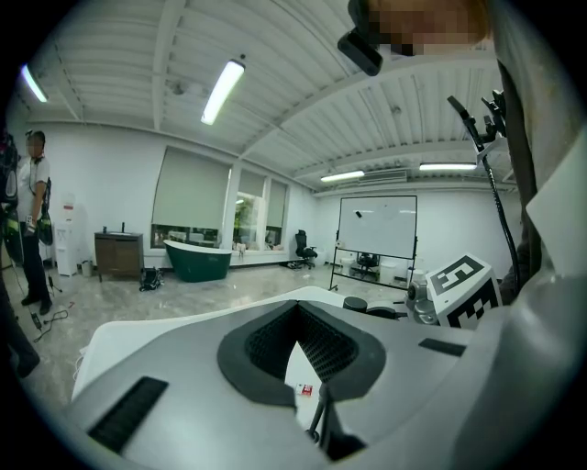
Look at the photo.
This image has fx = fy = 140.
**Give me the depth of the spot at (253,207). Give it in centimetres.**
373

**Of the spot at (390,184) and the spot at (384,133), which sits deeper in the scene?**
spot at (390,184)

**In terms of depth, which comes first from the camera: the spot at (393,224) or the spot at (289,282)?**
spot at (393,224)

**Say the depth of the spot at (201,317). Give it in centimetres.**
56

